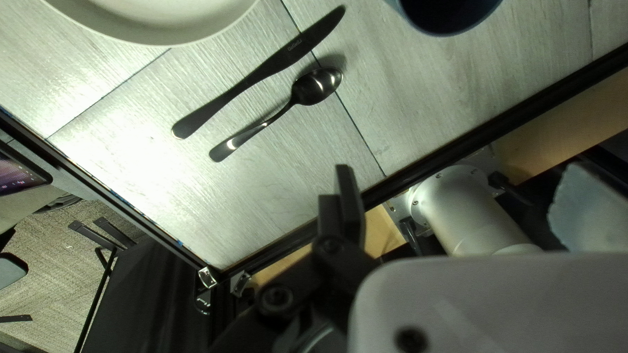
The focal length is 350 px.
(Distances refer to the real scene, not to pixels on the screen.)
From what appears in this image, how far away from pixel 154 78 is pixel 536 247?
0.476 m

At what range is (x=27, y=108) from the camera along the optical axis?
14.98 inches

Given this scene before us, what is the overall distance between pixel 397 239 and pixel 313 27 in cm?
38.4

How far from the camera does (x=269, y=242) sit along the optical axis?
1.840 ft

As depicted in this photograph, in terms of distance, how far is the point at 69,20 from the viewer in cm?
33.9

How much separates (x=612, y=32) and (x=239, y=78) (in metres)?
0.471

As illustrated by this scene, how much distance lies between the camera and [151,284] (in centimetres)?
137.4

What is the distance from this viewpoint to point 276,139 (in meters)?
0.454

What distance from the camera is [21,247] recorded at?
163.2 cm

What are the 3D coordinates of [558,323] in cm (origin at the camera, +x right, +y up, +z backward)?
(4.8, -2.9, -6.8)

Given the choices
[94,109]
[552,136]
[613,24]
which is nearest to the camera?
[94,109]

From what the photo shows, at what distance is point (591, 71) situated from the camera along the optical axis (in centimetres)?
46.1

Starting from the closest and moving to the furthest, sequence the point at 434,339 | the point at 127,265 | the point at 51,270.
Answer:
the point at 434,339
the point at 127,265
the point at 51,270

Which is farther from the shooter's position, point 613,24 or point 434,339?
point 613,24

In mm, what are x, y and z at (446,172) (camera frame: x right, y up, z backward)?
(203, 2, -521)

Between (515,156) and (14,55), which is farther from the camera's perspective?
(515,156)

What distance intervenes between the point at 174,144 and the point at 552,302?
1.397 ft

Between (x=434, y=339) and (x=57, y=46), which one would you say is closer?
(x=434, y=339)

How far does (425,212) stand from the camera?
0.541 meters

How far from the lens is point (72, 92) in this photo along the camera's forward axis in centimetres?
37.8

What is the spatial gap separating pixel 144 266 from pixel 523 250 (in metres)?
1.470

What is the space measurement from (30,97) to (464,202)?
0.529 m

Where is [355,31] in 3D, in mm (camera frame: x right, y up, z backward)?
(50, 159, -390)
